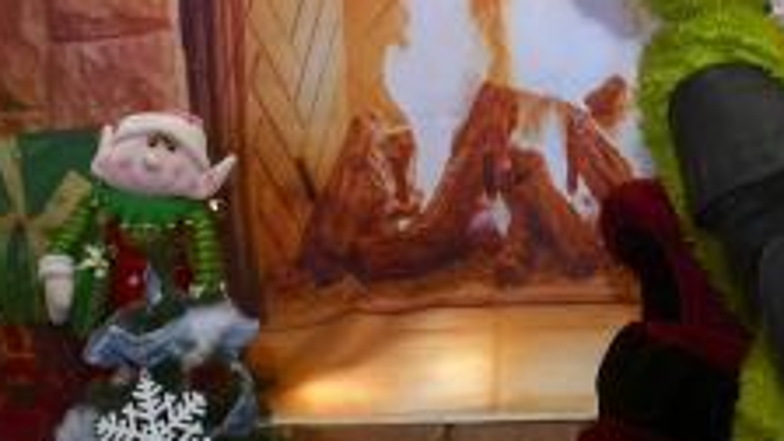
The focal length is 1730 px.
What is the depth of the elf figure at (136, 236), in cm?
236.3
